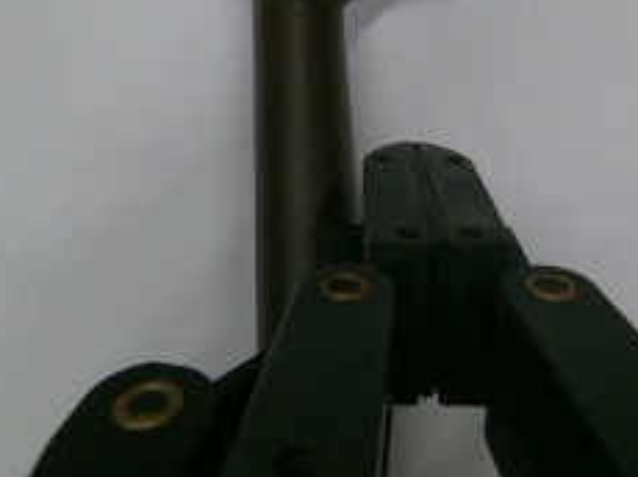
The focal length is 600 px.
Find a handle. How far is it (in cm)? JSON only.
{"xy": [300, 62], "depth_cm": 10.8}
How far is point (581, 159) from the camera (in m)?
0.125
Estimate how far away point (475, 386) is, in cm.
8.0
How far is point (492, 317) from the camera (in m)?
0.077
